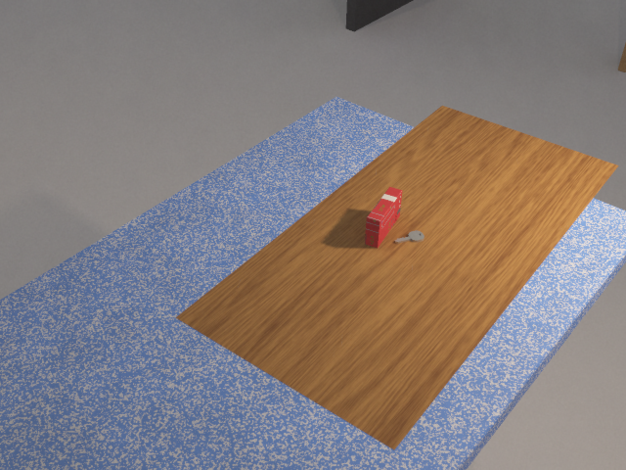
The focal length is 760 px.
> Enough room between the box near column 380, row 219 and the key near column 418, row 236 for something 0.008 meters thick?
yes
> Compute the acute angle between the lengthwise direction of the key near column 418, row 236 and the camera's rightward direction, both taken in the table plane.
21°
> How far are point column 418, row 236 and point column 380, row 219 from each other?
0.073 meters
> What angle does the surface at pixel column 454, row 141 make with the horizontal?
0°
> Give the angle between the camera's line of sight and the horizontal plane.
39°
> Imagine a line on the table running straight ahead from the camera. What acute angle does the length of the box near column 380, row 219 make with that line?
26°
